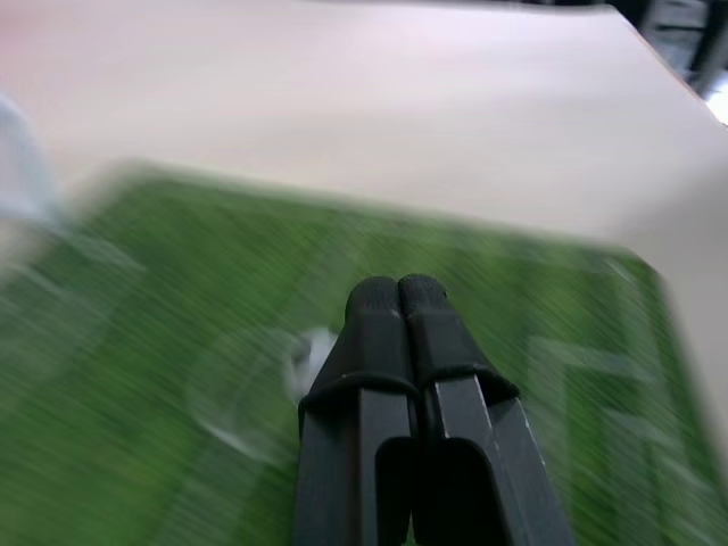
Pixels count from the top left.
(1) Does the spot at pixel 171,319 sit beyond the 36 cm mark from the camera? Answer in JSON.
Solution: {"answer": false}
(2) how far away is the spot at pixel 316,228 from the camera in this shot
In centimetres, please. Answer in JSON.
Solution: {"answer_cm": 18.4}
(3) Which is at less depth: the spot at pixel 498,379 or the spot at pixel 150,231? Answer in JSON.
Solution: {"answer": "spot at pixel 498,379"}
(4) Work out how far the spot at pixel 696,449 is from the camera's viewpoint. In centimetres, please. Answer in JSON.
Solution: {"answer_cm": 11.7}
(5) Would the spot at pixel 135,385 be more than 20 cm from the camera in this shot? Answer in JSON.
Solution: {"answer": false}
